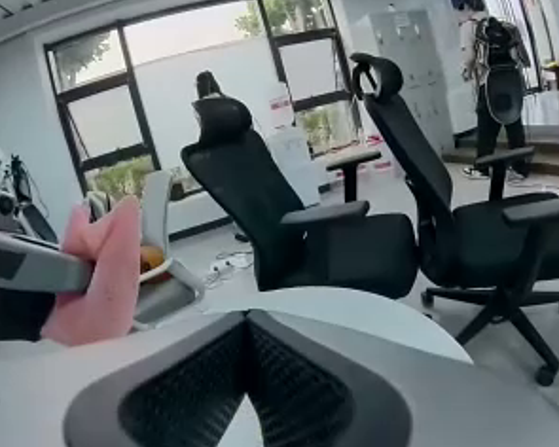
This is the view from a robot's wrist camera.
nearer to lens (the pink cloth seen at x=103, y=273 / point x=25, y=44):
The pink cloth seen at x=103, y=273
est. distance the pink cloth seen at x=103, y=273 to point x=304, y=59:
3.6 m
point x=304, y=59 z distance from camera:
3.1 m
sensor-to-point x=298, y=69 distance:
3.2 m
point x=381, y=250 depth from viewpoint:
1.0 m
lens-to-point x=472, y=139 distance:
3.2 m
